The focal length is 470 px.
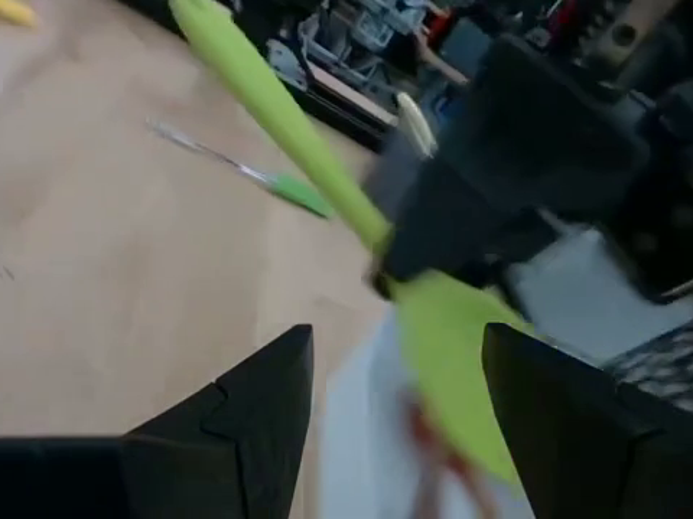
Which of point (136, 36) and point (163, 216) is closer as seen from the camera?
point (163, 216)

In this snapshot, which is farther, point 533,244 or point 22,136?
point 22,136

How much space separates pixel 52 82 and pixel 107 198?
11.6 cm

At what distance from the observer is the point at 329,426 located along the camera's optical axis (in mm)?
280

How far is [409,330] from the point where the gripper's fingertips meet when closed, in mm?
31

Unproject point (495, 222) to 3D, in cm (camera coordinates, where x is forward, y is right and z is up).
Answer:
(14.3, 4.6, 1.1)

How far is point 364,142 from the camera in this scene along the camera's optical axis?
2.008 ft

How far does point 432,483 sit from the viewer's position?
0.961 feet

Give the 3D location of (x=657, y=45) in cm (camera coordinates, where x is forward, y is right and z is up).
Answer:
(13.4, 9.0, 6.2)

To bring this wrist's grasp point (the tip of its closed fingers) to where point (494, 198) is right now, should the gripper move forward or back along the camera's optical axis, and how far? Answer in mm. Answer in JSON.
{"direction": "forward", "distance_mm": 35}

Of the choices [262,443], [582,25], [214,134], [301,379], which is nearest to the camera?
[262,443]

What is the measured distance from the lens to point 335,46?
207.3cm

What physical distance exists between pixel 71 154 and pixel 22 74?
0.082 meters

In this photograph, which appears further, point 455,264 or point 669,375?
point 669,375

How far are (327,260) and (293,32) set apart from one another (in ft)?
1.030

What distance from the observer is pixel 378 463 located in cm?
28.0

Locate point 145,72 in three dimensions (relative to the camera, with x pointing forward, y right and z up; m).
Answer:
(0.426, -0.182, 0.169)

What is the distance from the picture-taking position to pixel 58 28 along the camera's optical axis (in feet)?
1.293

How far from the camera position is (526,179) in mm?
144

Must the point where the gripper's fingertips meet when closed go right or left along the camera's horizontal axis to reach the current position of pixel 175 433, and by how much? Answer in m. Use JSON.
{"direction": "left", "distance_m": 0.034}

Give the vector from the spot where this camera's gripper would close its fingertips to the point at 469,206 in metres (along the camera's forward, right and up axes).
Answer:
(0.034, 0.026, 0.036)

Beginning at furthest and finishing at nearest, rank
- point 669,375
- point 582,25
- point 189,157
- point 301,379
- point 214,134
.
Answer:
point 214,134, point 189,157, point 669,375, point 582,25, point 301,379

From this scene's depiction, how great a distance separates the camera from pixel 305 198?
0.432m

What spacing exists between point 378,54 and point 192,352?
204.0 centimetres

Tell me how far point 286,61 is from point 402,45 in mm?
1673

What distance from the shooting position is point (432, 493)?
11.33 inches

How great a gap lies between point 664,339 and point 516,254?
0.170m
